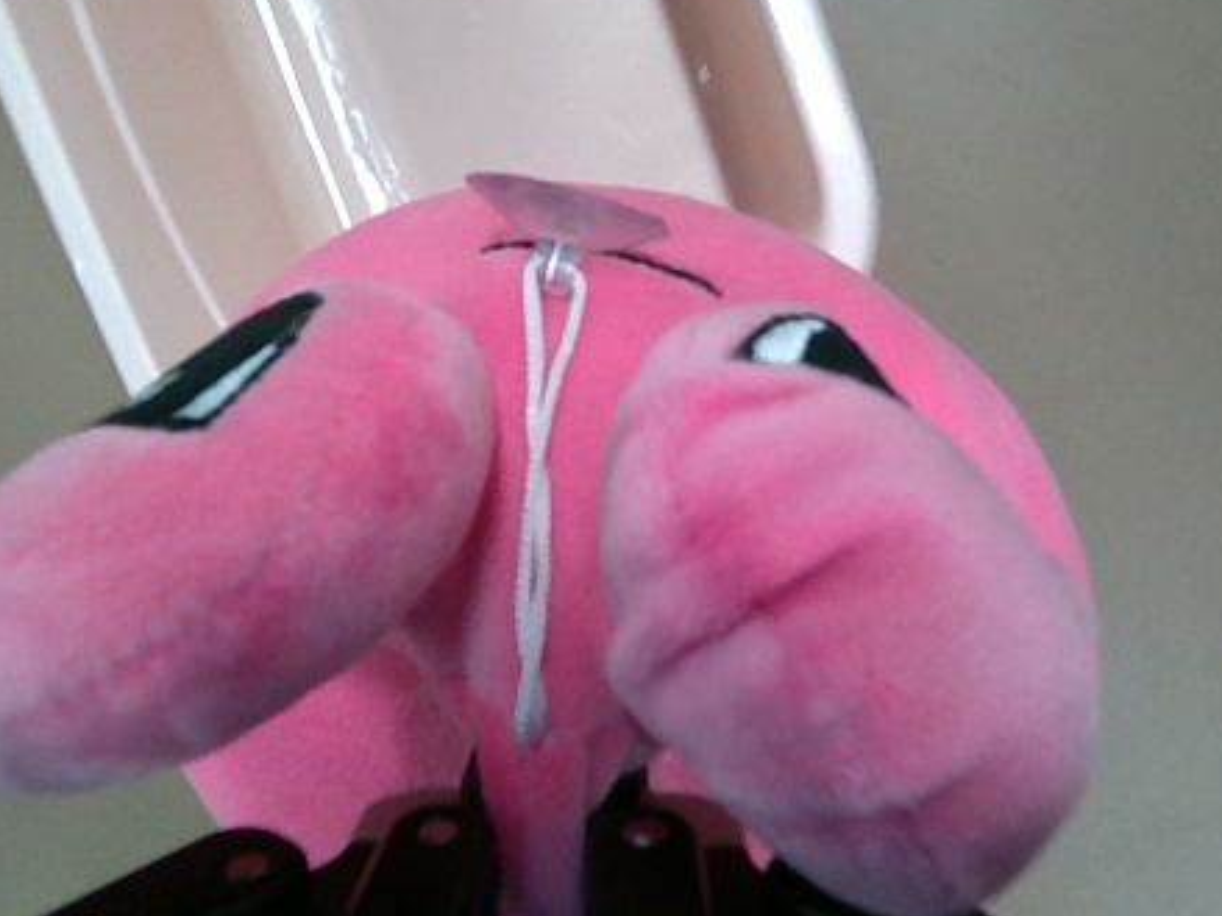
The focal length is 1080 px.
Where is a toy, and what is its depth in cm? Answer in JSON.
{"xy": [574, 485], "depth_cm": 13.0}
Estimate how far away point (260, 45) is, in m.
0.45
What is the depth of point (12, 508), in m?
0.10
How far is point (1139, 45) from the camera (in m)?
0.43
